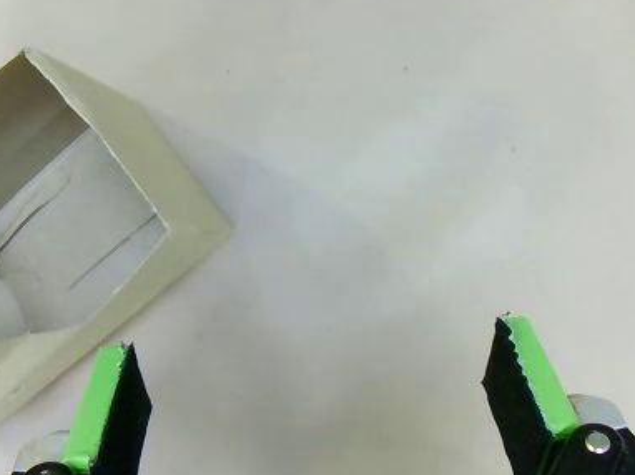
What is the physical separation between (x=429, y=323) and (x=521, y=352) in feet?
0.448

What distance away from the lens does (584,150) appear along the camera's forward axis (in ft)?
0.823

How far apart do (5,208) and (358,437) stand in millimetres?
204

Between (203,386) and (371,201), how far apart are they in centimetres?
11.1

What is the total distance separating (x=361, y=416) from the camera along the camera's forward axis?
25.7 centimetres

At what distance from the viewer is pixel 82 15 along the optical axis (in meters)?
0.276

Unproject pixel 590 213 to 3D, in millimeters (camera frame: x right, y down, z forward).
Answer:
(122, -9, 250)

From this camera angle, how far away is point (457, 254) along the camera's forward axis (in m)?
0.255

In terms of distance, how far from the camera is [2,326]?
25.6 centimetres

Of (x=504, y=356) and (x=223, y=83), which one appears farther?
(x=223, y=83)

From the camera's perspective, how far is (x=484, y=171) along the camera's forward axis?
25.5 centimetres

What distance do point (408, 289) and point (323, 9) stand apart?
13.3 centimetres

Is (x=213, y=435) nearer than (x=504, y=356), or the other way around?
(x=504, y=356)

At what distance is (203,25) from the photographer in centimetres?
26.9

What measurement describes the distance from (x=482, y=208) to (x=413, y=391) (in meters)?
0.084

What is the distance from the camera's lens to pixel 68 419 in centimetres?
27.0

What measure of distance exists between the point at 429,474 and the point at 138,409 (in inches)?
6.60

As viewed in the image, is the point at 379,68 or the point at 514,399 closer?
the point at 514,399

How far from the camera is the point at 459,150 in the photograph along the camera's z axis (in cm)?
25.6

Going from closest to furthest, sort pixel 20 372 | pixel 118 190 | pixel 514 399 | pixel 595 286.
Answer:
pixel 514 399 → pixel 20 372 → pixel 595 286 → pixel 118 190

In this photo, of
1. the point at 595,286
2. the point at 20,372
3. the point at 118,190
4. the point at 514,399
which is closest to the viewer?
the point at 514,399

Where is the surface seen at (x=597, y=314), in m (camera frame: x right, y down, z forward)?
(0.125, 0.036, 0.248)

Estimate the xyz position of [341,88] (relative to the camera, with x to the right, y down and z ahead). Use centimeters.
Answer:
(1.1, -6.6, 26.2)
